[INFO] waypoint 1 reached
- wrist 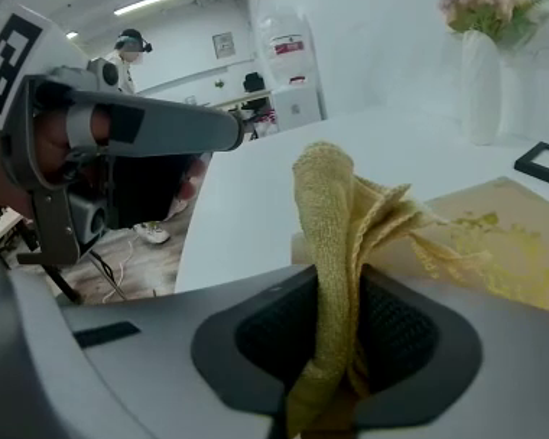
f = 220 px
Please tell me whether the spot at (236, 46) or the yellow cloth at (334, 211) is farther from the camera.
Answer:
spot at (236, 46)
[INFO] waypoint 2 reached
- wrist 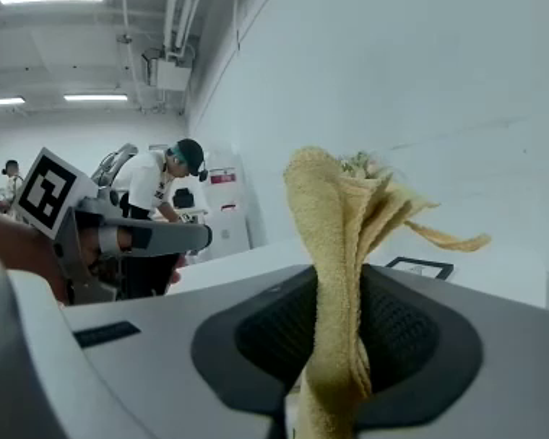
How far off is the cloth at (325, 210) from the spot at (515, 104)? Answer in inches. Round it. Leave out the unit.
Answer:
18
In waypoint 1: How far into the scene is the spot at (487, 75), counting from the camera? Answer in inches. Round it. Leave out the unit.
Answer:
7
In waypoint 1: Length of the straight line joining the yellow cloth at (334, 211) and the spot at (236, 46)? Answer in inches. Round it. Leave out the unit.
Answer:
231
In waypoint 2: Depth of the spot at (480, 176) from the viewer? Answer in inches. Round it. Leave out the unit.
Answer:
12
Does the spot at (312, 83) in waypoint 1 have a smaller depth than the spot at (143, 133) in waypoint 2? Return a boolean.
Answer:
true
